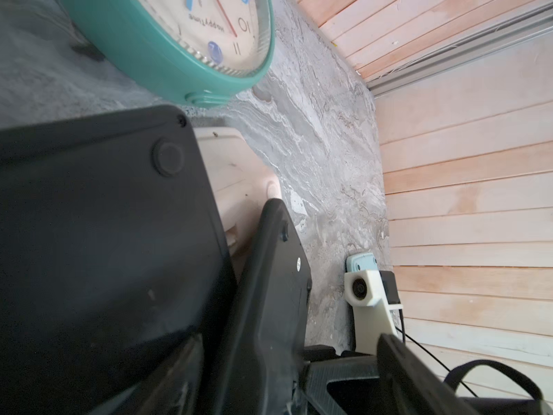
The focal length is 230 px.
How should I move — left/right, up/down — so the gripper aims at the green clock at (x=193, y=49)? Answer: Approximately 45 mm left and 103 mm up.
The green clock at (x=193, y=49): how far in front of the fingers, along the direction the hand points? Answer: 68 mm.
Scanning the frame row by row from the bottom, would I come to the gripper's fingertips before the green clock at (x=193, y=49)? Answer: Yes.
